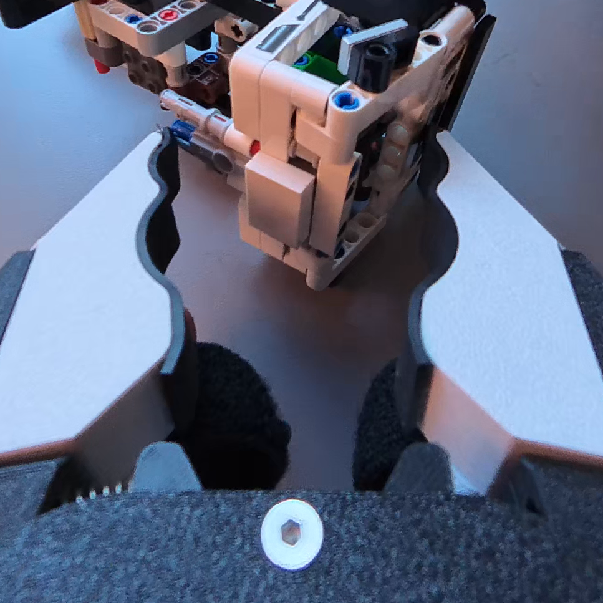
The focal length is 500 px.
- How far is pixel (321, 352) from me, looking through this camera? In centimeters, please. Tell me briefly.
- Judging by eye, pixel (321, 352) is 16.7 cm from the camera.
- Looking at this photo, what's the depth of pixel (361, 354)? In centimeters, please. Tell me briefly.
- The distance between the lens and pixel (361, 354) is 16.6 cm.
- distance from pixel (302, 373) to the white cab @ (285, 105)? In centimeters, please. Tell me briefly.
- Straight-line distance, pixel (302, 373) to the white cab @ (285, 105): 9.0 cm.
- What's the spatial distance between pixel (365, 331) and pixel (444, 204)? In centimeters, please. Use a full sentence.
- A string stretched from pixel (365, 331) to pixel (444, 204) would measure 7.2 cm.
